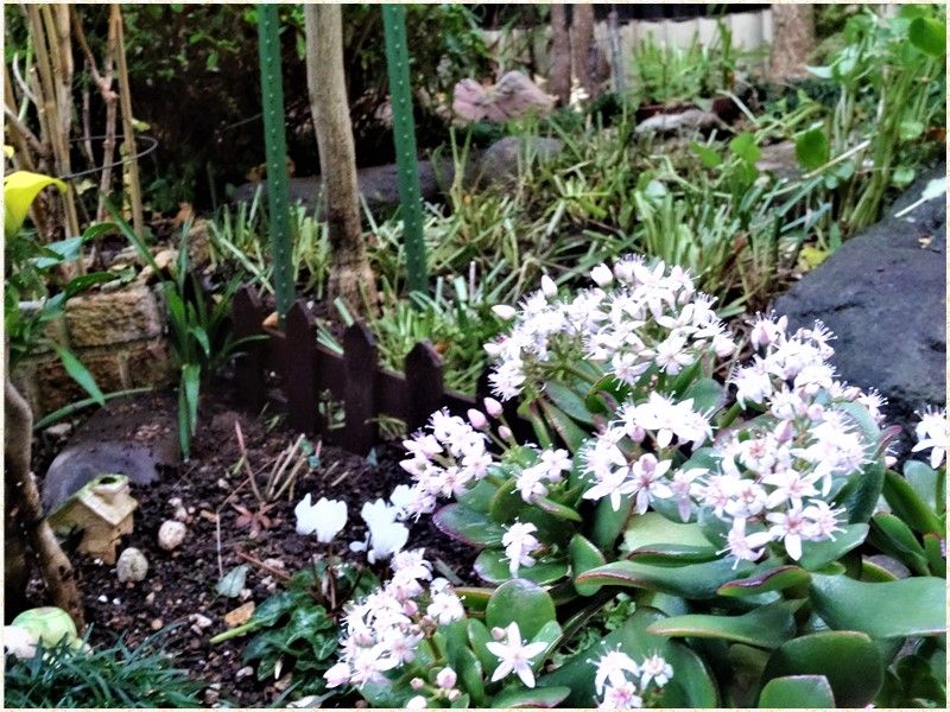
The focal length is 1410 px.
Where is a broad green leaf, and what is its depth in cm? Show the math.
Pixel: (667, 577)
Edges: (577, 577), (749, 571)
Span in the image = √((749 - 577)² + (577 - 571)²) = 172 px
Real span ≈ 5.3 cm
Depth = focal length · real span / span in the image = 1410 · 5.3 / 172 = 43.4 cm
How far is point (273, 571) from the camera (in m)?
0.641
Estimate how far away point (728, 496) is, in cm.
42.0
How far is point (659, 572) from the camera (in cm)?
43.5
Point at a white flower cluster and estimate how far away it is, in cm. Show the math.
Pixel: (785, 445)
Edges: (754, 559), (816, 324)
Span in the image = √((816 - 754)² + (559 - 324)²) = 243 px
Real span ≈ 7.3 cm
Depth = focal length · real span / span in the image = 1410 · 7.3 / 243 = 42.4 cm
